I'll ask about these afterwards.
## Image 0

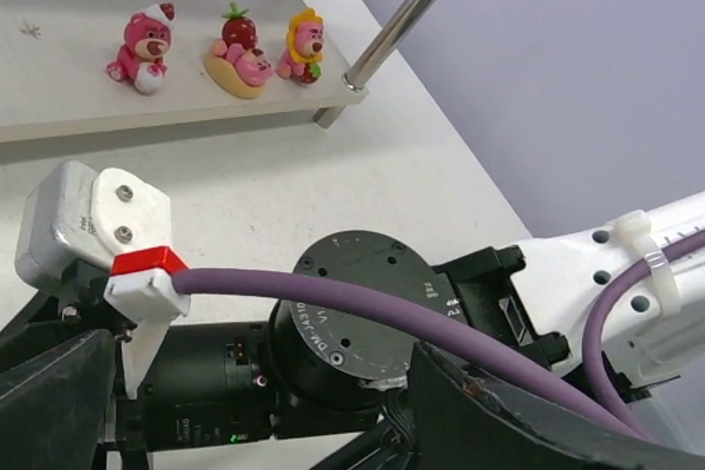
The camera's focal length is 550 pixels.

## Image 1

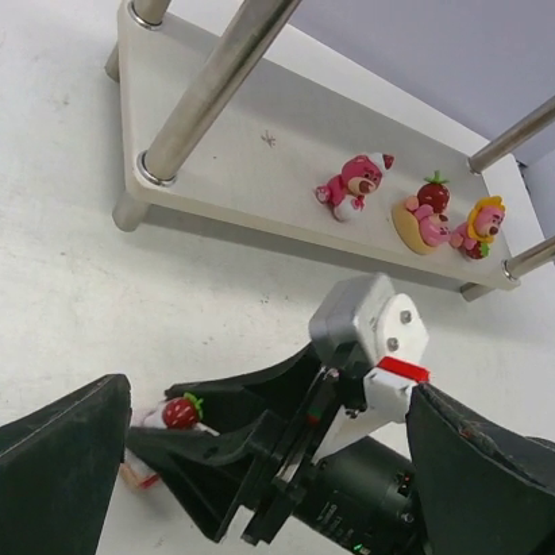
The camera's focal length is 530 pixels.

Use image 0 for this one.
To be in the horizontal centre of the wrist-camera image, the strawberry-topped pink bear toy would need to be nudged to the right.
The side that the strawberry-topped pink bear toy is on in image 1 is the right.
